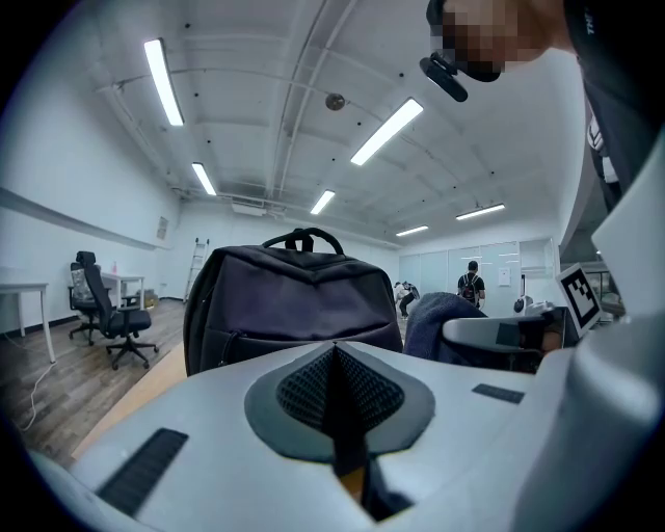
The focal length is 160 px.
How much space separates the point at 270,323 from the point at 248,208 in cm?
455.9

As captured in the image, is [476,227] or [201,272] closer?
[201,272]

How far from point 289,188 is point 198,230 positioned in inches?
114.30

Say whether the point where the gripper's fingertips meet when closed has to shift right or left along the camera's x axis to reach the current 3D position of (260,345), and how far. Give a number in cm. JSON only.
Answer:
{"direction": "left", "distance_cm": 7.6}

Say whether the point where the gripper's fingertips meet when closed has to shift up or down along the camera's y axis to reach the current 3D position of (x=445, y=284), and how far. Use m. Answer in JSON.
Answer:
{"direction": "down", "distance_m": 0.556}

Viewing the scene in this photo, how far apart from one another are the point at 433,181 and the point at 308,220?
3.64 meters

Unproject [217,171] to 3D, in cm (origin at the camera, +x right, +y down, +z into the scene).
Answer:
(-277.6, -226.1, 295.5)

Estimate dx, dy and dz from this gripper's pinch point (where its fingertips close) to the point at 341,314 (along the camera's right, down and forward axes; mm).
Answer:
(3, 14, 101)

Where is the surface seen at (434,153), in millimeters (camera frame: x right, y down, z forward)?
(1994, -2207, 2374)

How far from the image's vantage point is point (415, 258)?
564.8cm

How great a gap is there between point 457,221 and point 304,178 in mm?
5013

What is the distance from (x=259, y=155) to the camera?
2.68 meters

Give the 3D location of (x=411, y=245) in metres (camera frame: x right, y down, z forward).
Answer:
(3.139, -0.792, 5.850)

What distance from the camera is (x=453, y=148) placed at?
211.0 centimetres

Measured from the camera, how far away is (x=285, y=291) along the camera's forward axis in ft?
0.69

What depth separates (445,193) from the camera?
3.57 meters

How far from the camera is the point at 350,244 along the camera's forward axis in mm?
5539

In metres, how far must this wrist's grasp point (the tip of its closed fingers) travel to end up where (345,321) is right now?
0.09

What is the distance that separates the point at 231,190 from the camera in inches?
149.81

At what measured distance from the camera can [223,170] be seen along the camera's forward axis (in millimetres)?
2970

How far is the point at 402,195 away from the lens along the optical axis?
160.08 inches

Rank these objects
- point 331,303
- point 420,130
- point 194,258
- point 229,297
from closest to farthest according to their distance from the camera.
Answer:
1. point 229,297
2. point 331,303
3. point 420,130
4. point 194,258

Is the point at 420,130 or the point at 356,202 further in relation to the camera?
the point at 356,202

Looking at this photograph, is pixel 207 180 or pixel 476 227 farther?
pixel 476 227

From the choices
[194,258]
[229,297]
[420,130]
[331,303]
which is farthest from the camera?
[194,258]

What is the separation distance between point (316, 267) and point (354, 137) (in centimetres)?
314.6

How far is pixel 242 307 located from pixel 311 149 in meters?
3.48
